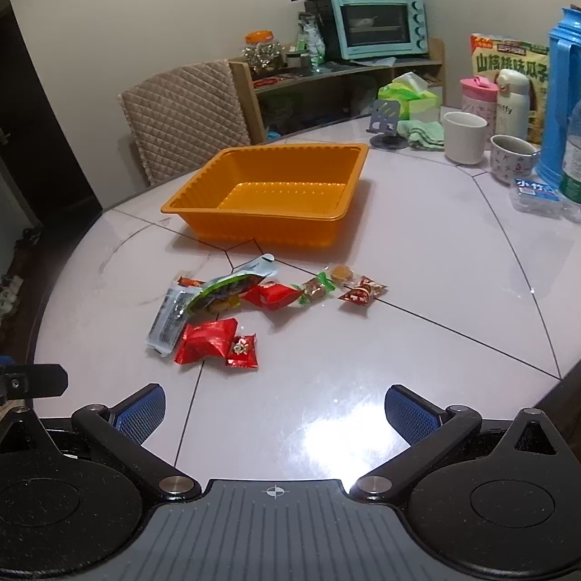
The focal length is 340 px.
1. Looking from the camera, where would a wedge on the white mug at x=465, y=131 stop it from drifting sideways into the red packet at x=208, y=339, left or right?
left
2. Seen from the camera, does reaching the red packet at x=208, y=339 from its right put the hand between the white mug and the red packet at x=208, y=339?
yes
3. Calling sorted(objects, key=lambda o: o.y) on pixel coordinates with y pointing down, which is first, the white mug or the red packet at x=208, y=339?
the white mug
